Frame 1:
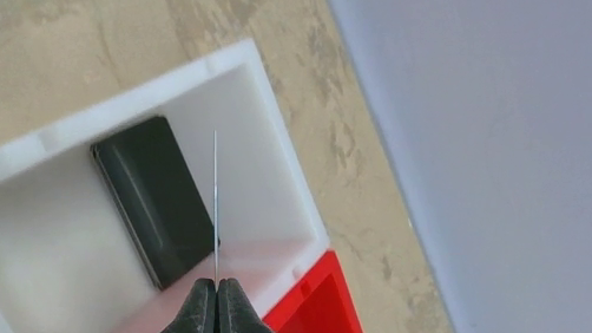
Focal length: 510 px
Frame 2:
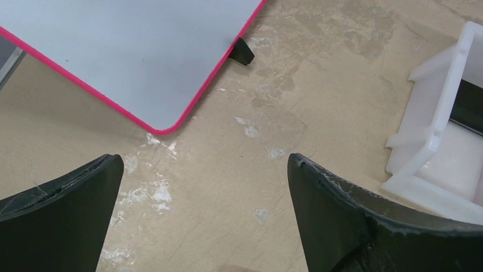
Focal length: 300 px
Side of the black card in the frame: right.
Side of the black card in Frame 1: left.
